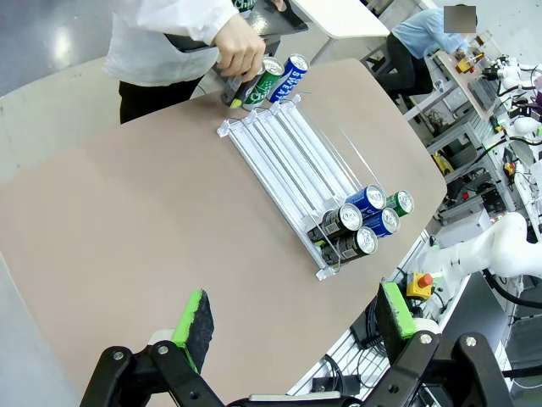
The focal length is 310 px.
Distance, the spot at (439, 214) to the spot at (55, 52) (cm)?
They're about 308.9 centimeters apart.
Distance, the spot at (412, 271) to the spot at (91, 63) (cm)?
They're about 191.1 centimeters apart.
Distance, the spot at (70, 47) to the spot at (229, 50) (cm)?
They're about 163.5 centimeters apart.
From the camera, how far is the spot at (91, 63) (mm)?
1436 millimeters or so.
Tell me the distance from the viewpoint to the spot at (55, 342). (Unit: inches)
The camera is 14.1 inches from the spot at (55, 342).
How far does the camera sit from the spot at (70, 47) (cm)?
That's 139.4 centimeters.
